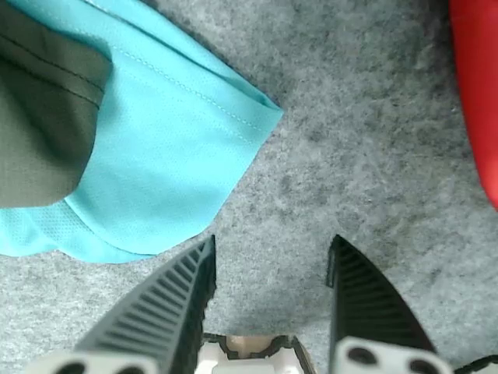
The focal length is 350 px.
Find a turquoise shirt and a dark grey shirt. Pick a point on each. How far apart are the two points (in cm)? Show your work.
Turquoise shirt: at (156, 149), depth ≈ 15.5 cm
Dark grey shirt: at (43, 132), depth ≈ 11.9 cm
Gap in the image plane ≈ 2.9 cm
Depth gap = 15.5 - 11.9 = 3.6 cm
Straight-line distance = √(gap in the image plane² + depth gap²) = √(2.9² + 3.6²) = 4.6 cm
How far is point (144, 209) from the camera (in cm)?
16.2
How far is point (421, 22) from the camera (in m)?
0.14
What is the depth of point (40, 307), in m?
0.22
